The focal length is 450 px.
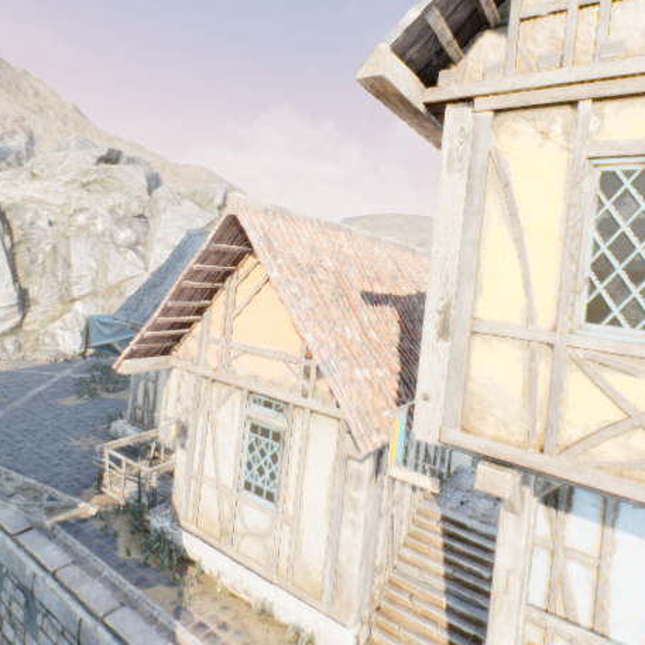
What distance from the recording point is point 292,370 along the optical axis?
7.15 m

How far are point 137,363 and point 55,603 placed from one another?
3750mm

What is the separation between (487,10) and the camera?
3.44m

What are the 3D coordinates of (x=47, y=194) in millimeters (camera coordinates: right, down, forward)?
(-22819, -10821, 36209)

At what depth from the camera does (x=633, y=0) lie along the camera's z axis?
10.2 ft

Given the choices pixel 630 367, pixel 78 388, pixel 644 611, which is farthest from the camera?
pixel 78 388

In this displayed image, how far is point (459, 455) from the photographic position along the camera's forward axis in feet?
34.6

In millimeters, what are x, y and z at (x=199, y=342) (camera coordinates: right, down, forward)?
(-2248, 305, 8343)

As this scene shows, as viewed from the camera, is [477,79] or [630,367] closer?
[630,367]

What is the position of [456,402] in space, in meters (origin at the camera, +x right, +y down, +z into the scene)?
(1.14, 0.65, 3.97)

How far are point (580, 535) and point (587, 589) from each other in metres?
0.56

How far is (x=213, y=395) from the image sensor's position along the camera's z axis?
844 centimetres

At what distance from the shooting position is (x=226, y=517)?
8.31 meters

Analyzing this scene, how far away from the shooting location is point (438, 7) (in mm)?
3233

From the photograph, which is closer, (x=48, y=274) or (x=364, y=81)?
(x=364, y=81)

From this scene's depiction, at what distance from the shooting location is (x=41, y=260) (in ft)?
116

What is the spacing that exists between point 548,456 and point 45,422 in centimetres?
1479

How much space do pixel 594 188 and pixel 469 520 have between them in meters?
6.50

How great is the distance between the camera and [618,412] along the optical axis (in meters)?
3.37

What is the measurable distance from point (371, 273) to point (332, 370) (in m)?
3.65

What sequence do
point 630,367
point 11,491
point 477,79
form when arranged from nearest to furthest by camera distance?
point 630,367, point 477,79, point 11,491

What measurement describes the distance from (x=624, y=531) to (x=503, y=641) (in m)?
1.76

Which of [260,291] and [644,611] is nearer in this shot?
[644,611]
